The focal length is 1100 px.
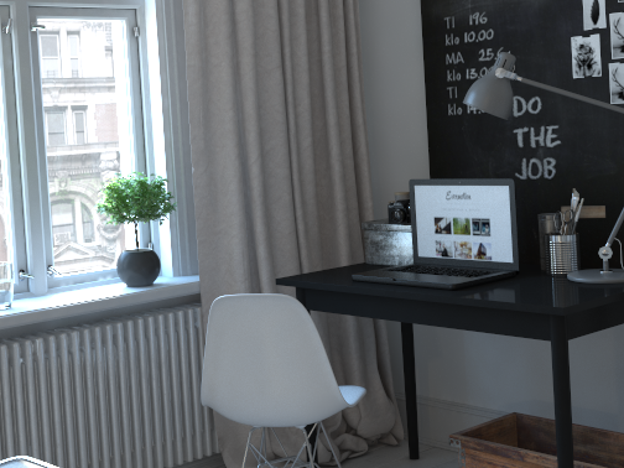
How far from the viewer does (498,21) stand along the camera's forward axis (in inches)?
153

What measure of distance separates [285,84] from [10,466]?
183 cm

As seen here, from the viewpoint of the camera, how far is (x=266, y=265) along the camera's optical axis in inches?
156

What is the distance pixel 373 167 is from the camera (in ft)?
14.7

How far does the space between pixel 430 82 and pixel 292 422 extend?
5.04ft

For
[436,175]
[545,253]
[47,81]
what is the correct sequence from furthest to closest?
[436,175] → [47,81] → [545,253]

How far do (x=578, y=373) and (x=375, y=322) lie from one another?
0.84 meters

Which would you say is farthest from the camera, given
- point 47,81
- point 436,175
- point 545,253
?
point 436,175

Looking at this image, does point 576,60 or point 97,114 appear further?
point 97,114

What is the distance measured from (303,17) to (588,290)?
1565mm

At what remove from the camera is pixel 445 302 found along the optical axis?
3.26m

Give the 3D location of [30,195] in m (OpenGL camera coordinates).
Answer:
(-0.96, 0.13, -3.72)

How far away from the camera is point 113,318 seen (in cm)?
382

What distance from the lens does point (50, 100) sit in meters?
3.81

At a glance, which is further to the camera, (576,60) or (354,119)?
(354,119)

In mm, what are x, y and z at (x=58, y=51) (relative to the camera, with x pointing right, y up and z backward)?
(-898, 647, -3823)

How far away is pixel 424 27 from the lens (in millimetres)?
4133

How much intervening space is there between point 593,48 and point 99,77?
173 cm

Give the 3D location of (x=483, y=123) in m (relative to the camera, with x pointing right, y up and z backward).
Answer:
(0.62, 0.40, -3.98)

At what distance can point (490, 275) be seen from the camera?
3465 millimetres

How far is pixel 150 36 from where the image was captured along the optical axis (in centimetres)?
399

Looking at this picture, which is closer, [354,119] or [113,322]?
[113,322]

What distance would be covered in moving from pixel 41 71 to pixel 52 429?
4.01ft
